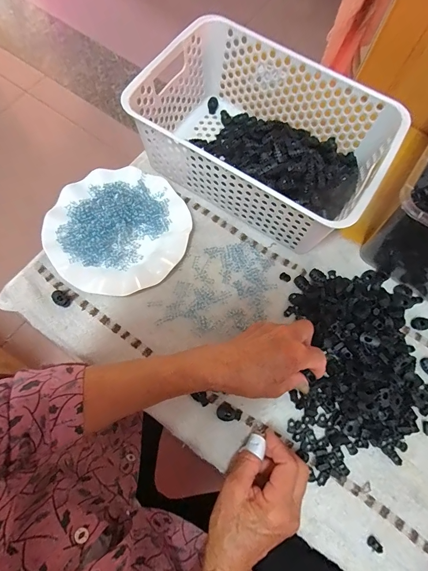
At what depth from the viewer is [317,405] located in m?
0.380

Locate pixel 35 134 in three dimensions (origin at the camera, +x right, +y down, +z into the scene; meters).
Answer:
(-0.728, -0.616, 1.297)

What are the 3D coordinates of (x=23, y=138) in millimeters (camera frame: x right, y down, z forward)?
(-788, -606, 1313)

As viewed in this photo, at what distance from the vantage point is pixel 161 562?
361mm

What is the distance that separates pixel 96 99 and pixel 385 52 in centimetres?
103.9

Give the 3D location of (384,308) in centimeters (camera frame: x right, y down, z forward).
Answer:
(21.4, 2.9, 40.0)

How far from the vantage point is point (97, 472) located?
1.261ft

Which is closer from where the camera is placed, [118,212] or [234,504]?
[234,504]

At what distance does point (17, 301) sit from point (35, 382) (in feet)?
0.470

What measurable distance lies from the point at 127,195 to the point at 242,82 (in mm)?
251

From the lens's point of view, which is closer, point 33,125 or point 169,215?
point 169,215

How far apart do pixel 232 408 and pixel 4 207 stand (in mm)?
1603

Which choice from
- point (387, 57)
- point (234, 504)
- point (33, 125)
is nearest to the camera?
point (234, 504)

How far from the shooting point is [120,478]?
0.392 meters

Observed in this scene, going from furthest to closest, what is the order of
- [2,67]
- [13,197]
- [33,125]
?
[13,197], [33,125], [2,67]

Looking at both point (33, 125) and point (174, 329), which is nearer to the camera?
point (174, 329)

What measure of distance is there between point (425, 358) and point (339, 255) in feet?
0.554

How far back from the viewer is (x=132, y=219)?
1.411 ft

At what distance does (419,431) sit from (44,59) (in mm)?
1574

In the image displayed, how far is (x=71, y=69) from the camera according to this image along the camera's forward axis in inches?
46.28

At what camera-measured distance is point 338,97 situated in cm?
42.5

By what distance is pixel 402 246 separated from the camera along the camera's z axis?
1.432 ft

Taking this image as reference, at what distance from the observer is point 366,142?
44.9cm
